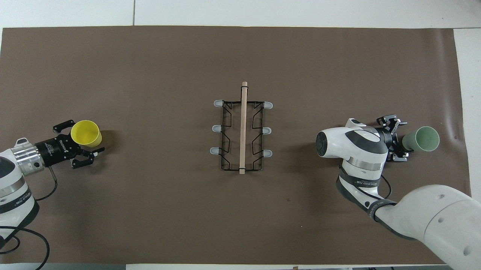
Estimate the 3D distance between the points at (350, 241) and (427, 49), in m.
0.702
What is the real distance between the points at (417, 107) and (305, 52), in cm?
42.5
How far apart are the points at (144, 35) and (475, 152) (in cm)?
118.1
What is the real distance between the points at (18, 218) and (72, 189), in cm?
21.9
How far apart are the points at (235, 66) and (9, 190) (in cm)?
69.7
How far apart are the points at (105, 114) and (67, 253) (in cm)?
45.5
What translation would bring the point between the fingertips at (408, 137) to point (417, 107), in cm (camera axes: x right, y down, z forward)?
5.7, -9.9, 4.0
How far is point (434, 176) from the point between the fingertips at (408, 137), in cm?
15.8
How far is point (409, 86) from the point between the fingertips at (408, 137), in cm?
18.0
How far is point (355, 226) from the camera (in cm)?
81.9
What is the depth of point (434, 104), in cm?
87.3
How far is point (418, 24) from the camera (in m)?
0.905
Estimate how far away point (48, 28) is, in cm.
91.1
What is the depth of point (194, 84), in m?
0.880
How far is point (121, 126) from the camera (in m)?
0.855
